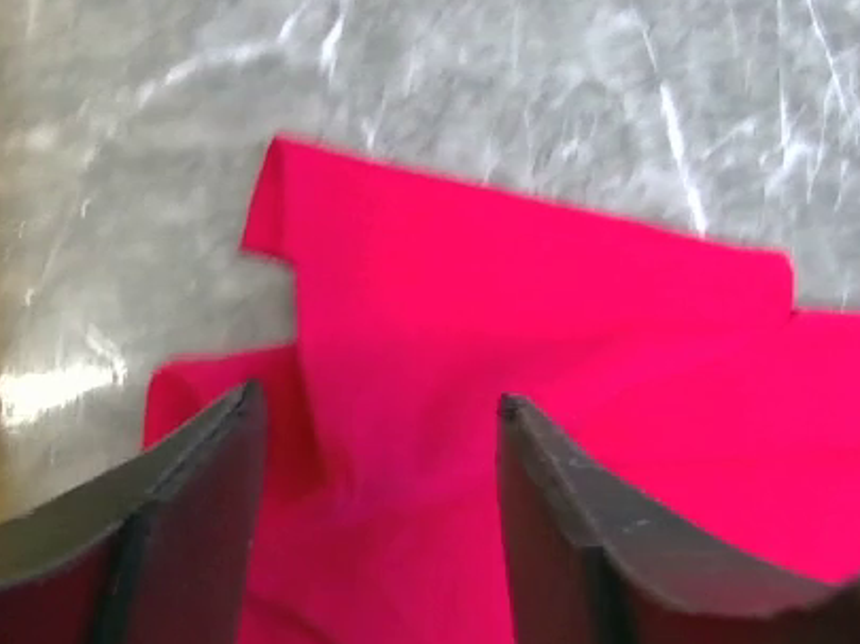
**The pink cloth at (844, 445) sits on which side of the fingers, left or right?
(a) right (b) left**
(a) right

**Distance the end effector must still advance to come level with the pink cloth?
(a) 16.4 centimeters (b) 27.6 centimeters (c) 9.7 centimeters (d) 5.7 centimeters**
(c) 9.7 centimeters

